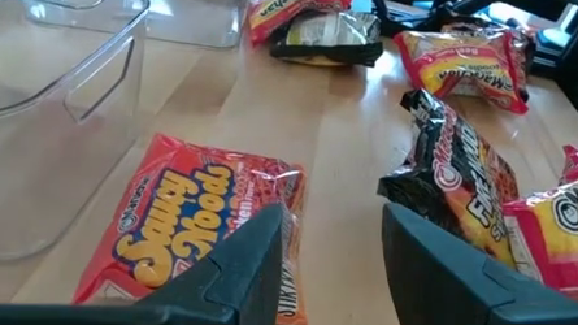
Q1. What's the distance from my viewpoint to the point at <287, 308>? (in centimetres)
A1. 20.9 cm.

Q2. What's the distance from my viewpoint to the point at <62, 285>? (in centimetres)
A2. 23.0 cm.

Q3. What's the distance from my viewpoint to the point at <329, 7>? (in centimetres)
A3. 48.4 cm.

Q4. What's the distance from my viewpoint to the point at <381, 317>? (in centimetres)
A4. 25.2 cm.

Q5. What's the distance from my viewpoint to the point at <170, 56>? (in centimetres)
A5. 44.2 cm.

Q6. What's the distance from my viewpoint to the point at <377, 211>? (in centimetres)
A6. 32.1 cm.

